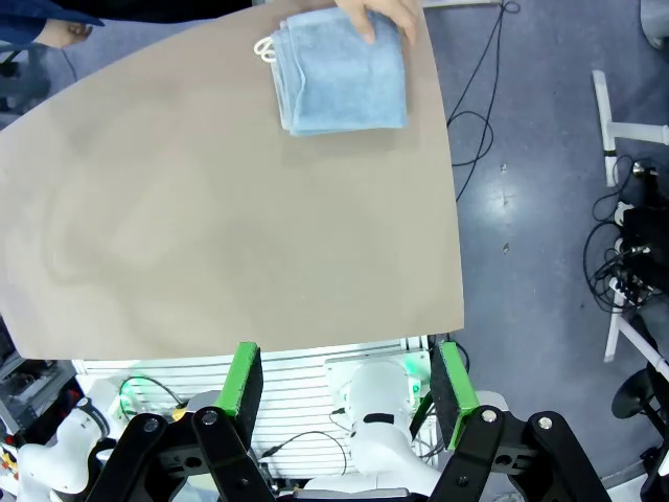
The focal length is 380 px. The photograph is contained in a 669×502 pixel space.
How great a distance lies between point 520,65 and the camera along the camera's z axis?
1236 mm

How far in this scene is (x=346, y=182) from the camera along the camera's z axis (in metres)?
0.58

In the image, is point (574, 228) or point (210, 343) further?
point (574, 228)

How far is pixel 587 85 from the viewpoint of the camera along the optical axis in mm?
1213

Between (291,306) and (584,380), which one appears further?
(584,380)

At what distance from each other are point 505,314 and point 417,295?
1142 mm

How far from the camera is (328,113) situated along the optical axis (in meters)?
0.50

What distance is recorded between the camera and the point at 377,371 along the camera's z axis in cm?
80.7

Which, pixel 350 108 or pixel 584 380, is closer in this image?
pixel 350 108

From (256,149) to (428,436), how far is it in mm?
810

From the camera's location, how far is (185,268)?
0.66 meters

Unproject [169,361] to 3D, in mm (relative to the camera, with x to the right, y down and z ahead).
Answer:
(-437, 268, 908)

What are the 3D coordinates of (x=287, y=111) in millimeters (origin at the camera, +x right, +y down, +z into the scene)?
(-70, -216, 522)

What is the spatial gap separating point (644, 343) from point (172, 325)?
1785 mm

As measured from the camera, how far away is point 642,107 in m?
1.20

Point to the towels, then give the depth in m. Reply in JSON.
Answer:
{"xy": [344, 70], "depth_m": 0.496}

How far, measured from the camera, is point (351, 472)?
0.97 meters

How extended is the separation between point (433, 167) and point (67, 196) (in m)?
0.71
